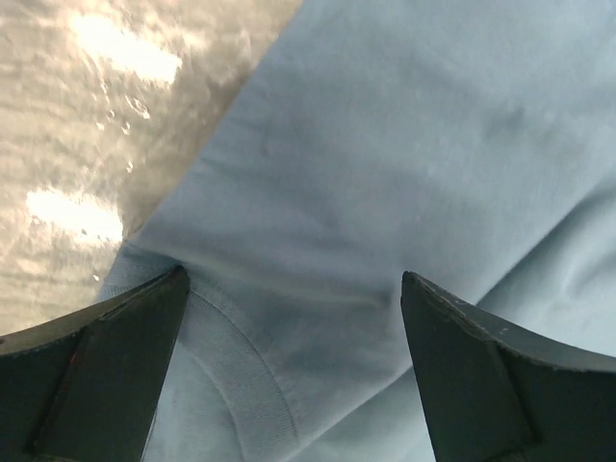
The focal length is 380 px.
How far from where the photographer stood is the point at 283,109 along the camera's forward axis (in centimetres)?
14.1

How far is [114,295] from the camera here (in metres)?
0.145

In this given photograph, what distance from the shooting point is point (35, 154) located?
0.421 feet

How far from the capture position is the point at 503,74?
6.25 inches

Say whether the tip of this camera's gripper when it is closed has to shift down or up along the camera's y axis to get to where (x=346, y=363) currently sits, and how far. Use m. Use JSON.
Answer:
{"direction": "down", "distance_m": 0.043}

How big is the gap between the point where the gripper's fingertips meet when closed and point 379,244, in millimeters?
44

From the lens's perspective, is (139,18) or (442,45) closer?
(139,18)

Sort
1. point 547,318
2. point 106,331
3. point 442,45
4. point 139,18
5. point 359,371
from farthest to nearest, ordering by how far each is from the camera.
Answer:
point 547,318 → point 359,371 → point 442,45 → point 139,18 → point 106,331

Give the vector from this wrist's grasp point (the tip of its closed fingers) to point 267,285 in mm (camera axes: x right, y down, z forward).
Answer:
(-11, 4, 10)

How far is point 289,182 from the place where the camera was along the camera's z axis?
0.494ft

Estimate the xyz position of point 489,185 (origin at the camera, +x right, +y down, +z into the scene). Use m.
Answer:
(0.085, -0.022, 0.175)

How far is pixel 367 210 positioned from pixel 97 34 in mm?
116

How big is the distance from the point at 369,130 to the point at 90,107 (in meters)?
0.102

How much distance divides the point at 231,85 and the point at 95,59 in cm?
4.4

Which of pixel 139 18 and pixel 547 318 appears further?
pixel 547 318

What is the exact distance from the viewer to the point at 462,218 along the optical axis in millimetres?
176

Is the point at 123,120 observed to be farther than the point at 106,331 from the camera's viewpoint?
Yes

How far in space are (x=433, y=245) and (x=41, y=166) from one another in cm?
16.1

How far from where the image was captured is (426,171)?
0.164 metres

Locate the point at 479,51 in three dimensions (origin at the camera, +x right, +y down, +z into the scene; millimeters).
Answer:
(70, -74, 151)

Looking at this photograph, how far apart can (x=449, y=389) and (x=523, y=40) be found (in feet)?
0.468

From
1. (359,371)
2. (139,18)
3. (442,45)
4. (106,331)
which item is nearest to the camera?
(106,331)

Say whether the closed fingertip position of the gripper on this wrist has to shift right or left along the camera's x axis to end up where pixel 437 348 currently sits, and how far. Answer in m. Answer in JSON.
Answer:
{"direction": "right", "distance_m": 0.043}

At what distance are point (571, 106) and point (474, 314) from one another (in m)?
0.132

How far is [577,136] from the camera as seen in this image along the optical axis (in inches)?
6.90

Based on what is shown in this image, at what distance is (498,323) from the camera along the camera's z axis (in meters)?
0.092

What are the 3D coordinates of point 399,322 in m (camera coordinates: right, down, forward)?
(0.044, 0.042, 0.176)
